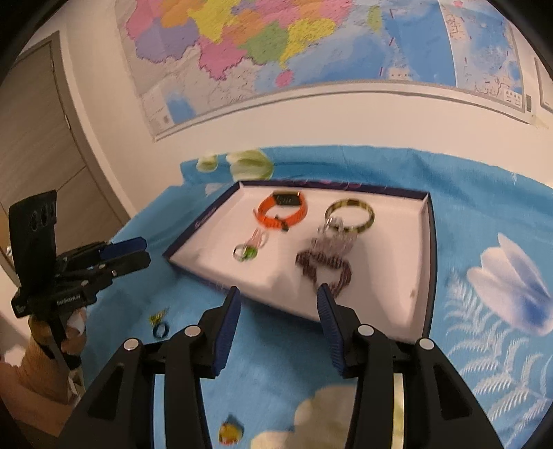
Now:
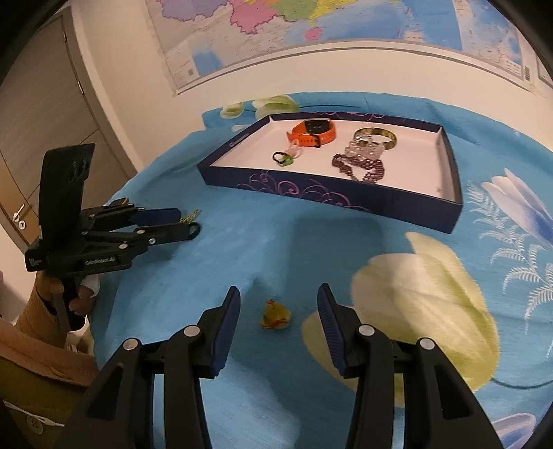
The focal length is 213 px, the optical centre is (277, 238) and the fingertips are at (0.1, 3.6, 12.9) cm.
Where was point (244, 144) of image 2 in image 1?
[210, 223]
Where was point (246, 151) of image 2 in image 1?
[212, 232]
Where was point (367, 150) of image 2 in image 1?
[336, 243]
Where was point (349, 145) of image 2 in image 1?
[317, 233]
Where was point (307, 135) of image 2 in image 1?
[272, 219]
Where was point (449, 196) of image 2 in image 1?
[421, 307]
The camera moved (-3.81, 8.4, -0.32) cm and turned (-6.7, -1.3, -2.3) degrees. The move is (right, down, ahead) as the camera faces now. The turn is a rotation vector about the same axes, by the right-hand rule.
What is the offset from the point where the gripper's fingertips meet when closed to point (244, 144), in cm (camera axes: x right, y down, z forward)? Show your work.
In image 1: (210, 223)
Lens distortion: too large to triangulate
Depth ~ 31.2 cm
Right of the camera ~ -5.4 cm
Down from the camera ~ -15.0 cm
Offset = (right, down, depth) - fingertips = (-5.4, -15.0, 31.2) - (0.1, 3.6, 12.9) = (-5.5, -18.6, 18.3) cm
Between the fingers? no
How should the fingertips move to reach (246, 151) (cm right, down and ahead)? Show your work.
In image 1: (212, 232)
Lens distortion: too large to triangulate
Depth ~ 31.3 cm
Right of the camera ~ -5.0 cm
Down from the camera ~ -13.8 cm
Offset = (right, down, depth) - fingertips = (-5.0, -13.8, 31.3) - (0.1, 3.6, 12.9) = (-5.1, -17.4, 18.4) cm
Between the fingers? no
